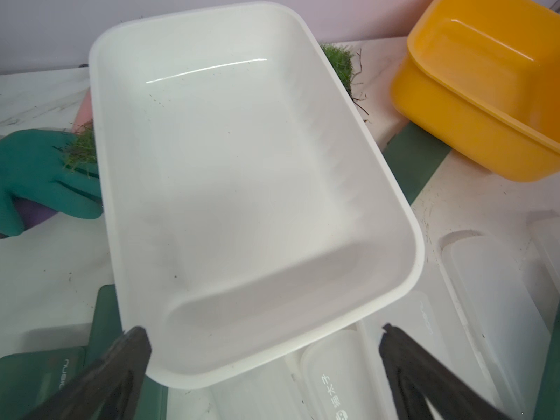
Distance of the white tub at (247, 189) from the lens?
around 28.3 cm
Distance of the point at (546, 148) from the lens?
around 27.0 cm
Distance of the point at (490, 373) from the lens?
around 26.7 cm
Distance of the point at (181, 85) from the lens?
around 32.1 cm
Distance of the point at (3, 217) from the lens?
around 23.3 cm
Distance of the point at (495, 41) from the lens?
around 45.8 cm
